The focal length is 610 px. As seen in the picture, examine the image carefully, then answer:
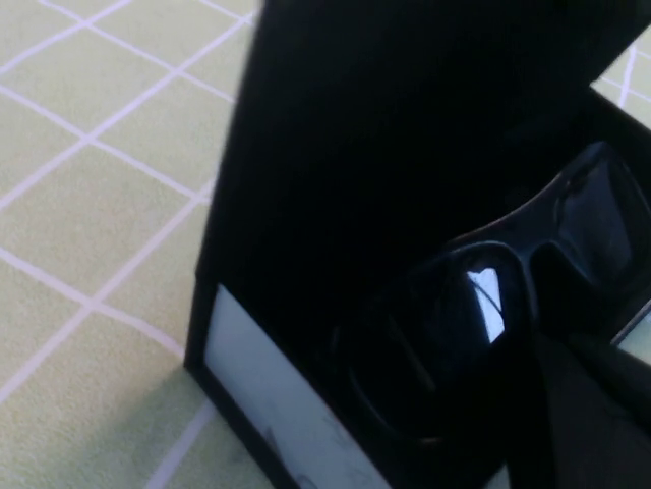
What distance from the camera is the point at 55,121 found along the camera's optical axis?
191 millimetres

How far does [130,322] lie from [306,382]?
2.73 inches

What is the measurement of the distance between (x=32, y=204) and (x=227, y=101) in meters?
0.077

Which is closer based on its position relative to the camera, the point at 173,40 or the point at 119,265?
the point at 119,265

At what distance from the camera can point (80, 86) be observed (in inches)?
8.02

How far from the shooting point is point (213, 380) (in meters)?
0.138

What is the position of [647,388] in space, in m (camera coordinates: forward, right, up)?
(0.091, 0.048, -0.020)

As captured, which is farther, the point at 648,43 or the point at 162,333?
the point at 648,43

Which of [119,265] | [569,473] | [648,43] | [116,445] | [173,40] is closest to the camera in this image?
[569,473]

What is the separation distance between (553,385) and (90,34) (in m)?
0.201

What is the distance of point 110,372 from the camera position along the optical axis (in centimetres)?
14.3

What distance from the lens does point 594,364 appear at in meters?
0.098

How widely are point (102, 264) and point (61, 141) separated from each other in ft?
0.160

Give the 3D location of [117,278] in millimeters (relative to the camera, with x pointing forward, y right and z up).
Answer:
(160, -53, -7)

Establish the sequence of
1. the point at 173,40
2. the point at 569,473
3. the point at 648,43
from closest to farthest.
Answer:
1. the point at 569,473
2. the point at 173,40
3. the point at 648,43

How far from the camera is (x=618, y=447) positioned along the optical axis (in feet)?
0.250

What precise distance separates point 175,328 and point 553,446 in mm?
102

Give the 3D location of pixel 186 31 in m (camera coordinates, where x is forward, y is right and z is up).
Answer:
(0.238, -0.052, 0.085)

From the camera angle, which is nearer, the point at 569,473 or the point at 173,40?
the point at 569,473

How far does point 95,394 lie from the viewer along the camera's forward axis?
0.139m

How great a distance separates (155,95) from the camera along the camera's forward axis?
0.210 m

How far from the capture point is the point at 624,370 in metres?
0.096

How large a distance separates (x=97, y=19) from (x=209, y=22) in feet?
0.138
